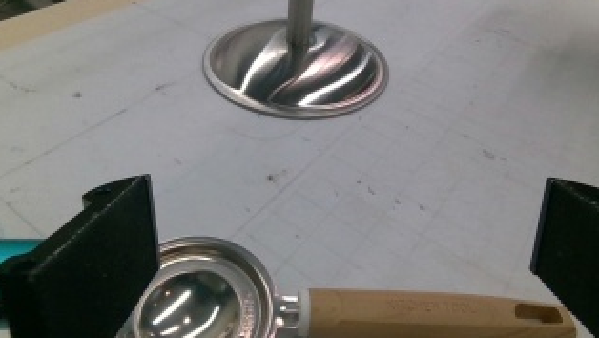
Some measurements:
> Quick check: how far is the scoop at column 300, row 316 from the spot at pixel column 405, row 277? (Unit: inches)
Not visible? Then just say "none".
Around 2.4 inches, point to point.
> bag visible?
No.
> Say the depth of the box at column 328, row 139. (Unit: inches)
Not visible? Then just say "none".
none
